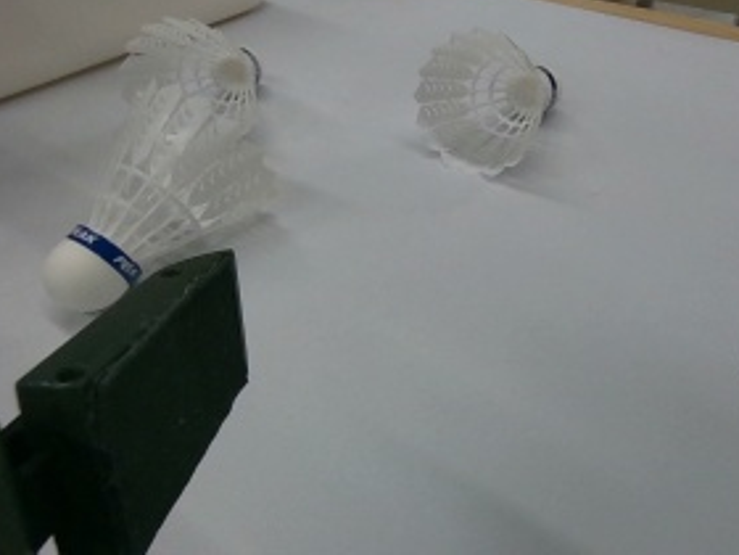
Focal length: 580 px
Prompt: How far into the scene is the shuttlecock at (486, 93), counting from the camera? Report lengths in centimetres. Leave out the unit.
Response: 25.8

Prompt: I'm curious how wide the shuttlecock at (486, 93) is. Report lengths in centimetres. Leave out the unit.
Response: 6.0

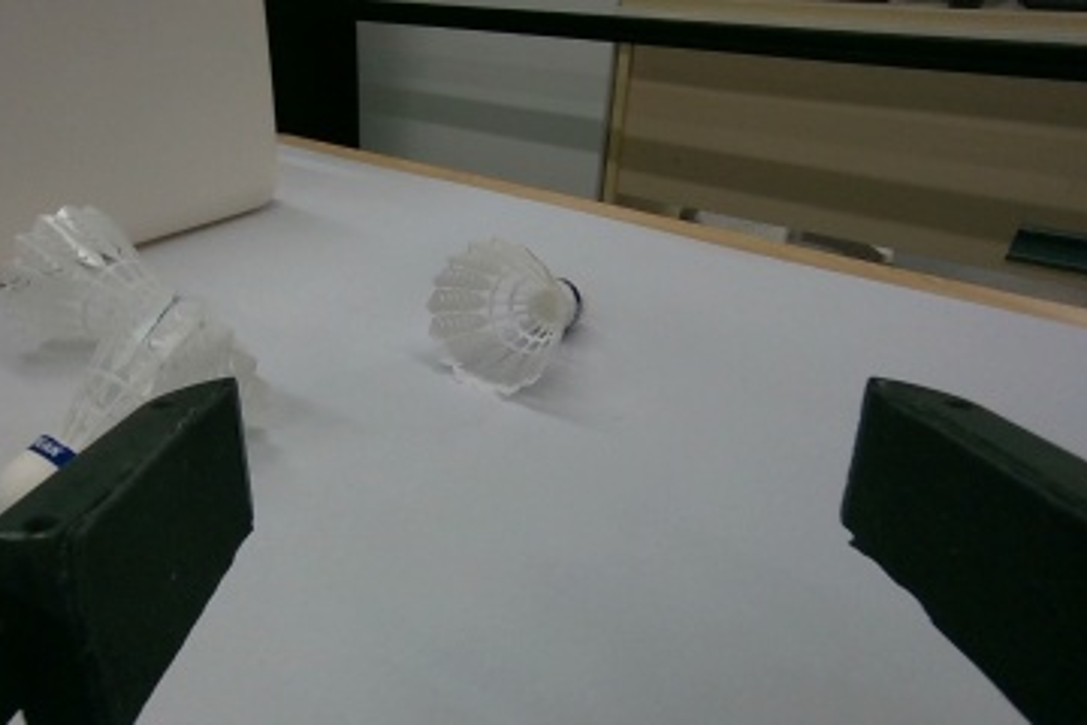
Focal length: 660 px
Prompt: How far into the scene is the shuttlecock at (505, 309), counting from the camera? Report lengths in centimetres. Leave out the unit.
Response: 27.8

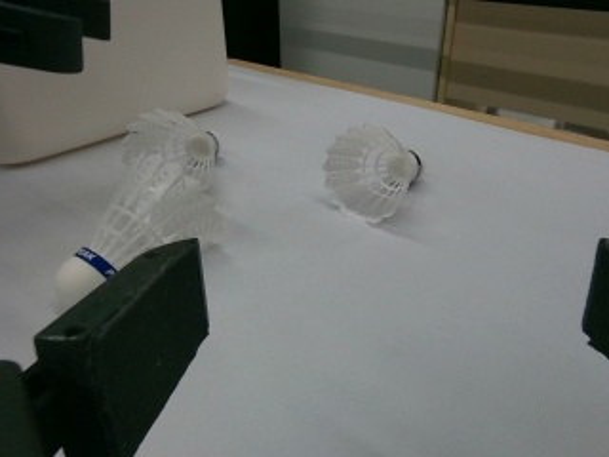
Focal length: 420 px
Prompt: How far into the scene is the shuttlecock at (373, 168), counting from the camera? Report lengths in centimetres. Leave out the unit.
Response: 27.3

